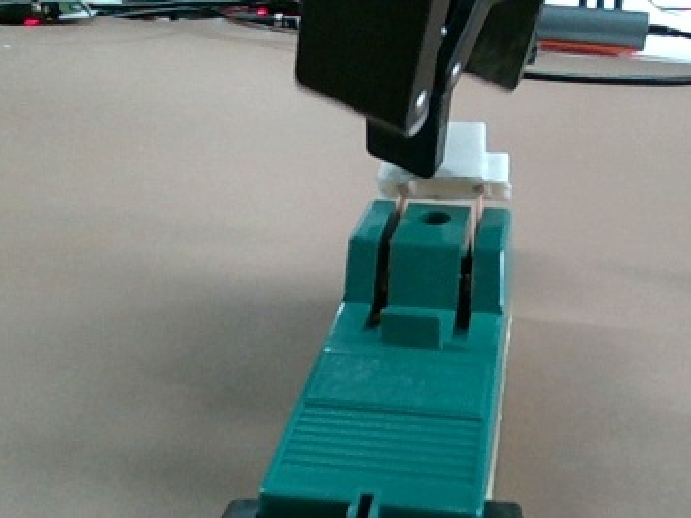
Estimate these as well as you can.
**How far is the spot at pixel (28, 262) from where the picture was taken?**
11.4 in

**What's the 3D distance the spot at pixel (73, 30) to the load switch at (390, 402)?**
22.9 in

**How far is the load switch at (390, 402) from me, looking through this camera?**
6.4 in

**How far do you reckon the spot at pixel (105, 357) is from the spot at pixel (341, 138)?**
8.2 in

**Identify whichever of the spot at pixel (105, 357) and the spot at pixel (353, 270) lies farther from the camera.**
The spot at pixel (105, 357)

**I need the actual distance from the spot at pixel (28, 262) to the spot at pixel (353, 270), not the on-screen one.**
5.8 in

